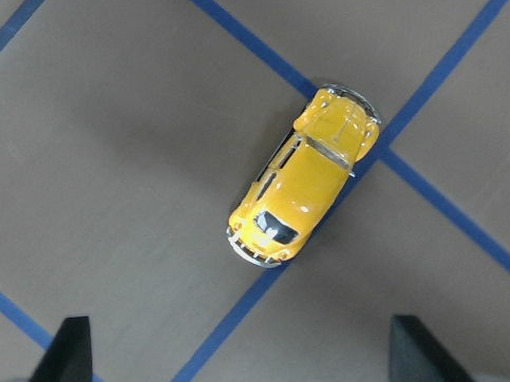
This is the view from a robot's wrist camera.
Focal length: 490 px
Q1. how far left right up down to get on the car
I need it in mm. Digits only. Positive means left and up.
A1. (-43, +25)

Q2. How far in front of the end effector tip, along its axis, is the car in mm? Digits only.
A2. 130

